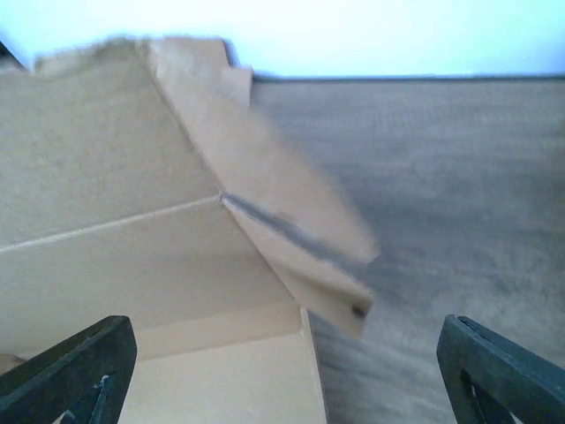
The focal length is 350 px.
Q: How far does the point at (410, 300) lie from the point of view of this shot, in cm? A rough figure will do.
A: The camera is 32 cm from the point at (410, 300).
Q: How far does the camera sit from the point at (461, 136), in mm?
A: Approximately 418 mm.
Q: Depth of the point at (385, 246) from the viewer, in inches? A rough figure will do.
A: 14 in, roughly.
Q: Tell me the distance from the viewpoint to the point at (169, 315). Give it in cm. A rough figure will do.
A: About 26 cm from the camera.
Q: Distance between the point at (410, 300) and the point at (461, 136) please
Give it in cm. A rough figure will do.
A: ~23 cm
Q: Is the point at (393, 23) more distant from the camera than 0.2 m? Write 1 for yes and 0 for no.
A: 1
